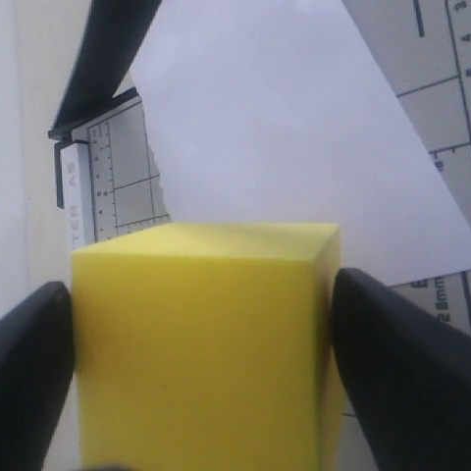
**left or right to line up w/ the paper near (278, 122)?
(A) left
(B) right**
B

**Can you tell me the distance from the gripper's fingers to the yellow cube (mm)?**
19 mm

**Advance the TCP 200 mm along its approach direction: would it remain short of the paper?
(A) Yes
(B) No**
B

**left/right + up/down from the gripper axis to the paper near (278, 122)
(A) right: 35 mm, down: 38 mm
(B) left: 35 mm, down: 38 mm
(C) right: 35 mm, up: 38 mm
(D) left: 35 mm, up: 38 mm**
C

